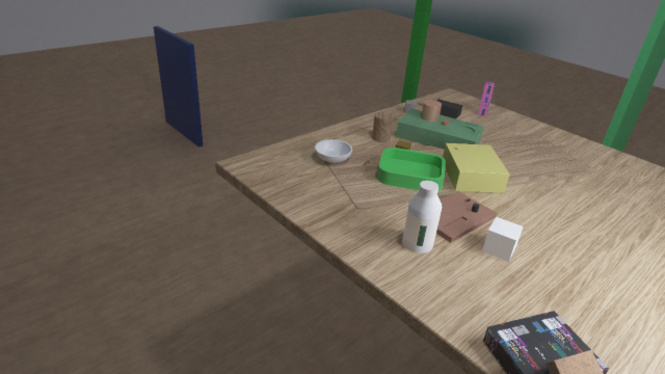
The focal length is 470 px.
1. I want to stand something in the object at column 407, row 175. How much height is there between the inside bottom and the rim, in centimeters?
2.4 centimetres
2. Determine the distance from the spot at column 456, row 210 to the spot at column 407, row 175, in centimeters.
12.4 centimetres
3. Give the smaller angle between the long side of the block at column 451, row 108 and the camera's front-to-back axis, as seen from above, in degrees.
60°
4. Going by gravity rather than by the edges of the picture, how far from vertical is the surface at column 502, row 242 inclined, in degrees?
0°
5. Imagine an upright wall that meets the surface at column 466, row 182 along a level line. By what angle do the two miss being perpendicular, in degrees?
90°
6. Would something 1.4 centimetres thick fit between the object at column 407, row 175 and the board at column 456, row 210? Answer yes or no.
yes
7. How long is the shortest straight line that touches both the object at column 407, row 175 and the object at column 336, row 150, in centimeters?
6.7 centimetres
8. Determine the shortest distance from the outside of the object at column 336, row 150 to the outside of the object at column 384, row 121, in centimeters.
10.8 centimetres
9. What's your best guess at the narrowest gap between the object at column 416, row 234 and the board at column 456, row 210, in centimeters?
2.3 centimetres
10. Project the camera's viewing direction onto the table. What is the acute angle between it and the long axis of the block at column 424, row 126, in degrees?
66°
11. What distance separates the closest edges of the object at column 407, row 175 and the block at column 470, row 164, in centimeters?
1.0 centimetres
